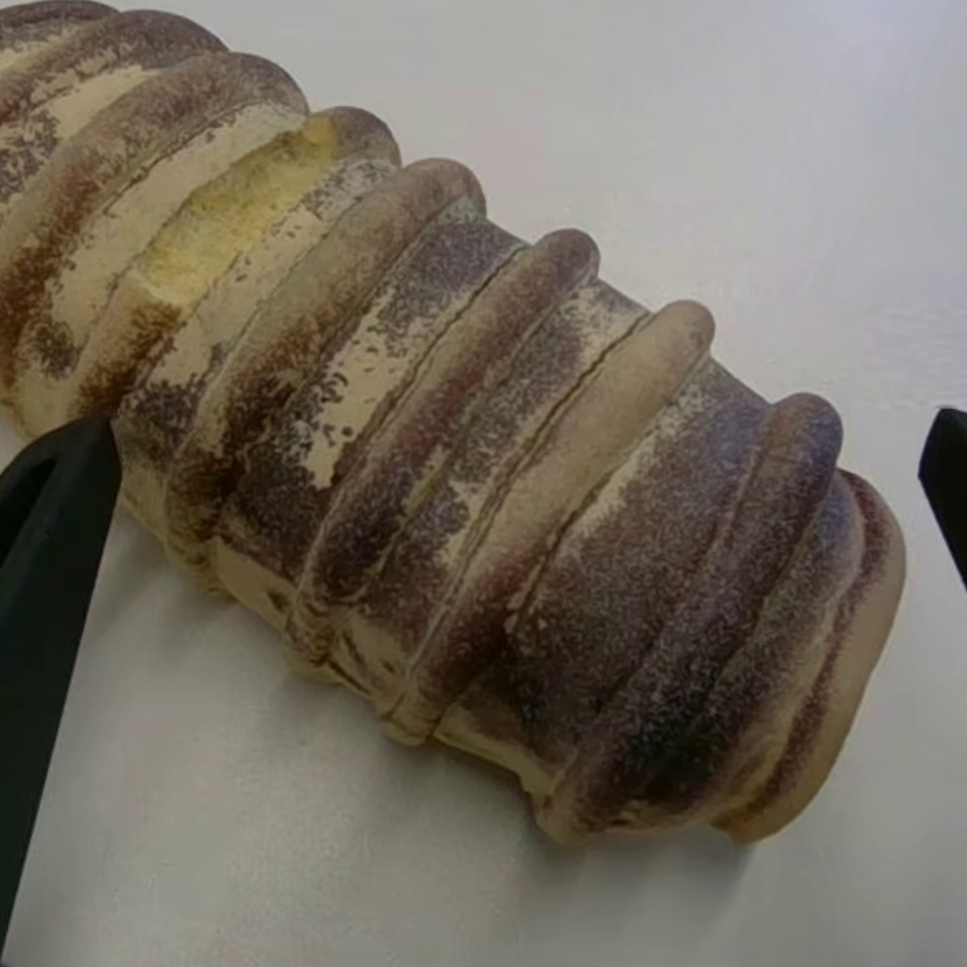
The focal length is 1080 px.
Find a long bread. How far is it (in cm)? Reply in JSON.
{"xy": [373, 407], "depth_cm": 12.2}
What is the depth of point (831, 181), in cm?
22.4
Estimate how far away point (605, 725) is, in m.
0.117
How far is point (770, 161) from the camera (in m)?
0.224
